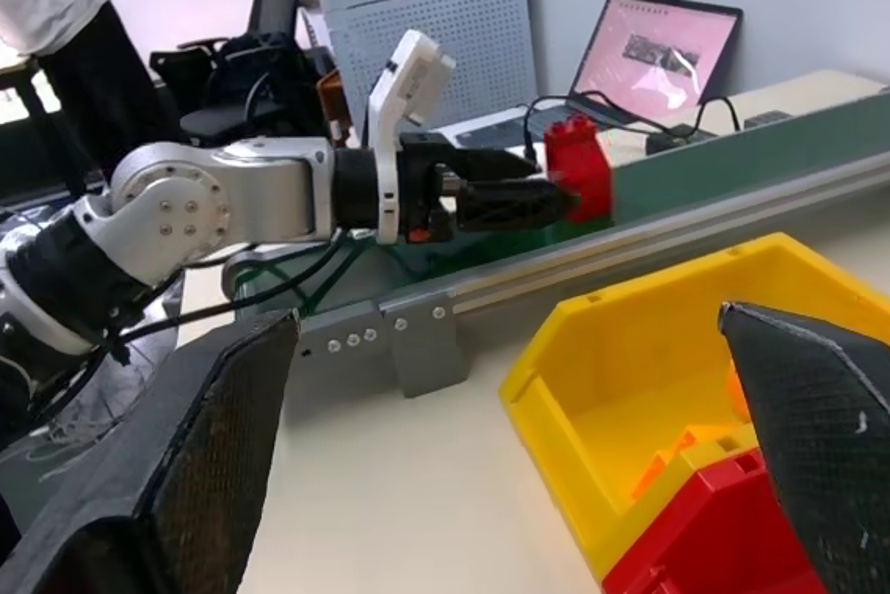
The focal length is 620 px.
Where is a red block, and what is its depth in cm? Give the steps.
Pixel: (575, 160)
Endpoints: (563, 124), (595, 216)
Apparent size = √((595 - 563)² + (216 - 124)²) = 97 px
True size ≈ 6.3 cm
Depth = focal length × true size / apparent size = 620 × 6.3 / 97 = 40.3 cm
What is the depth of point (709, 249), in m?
0.424
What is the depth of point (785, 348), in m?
0.084
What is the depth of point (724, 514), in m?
0.226
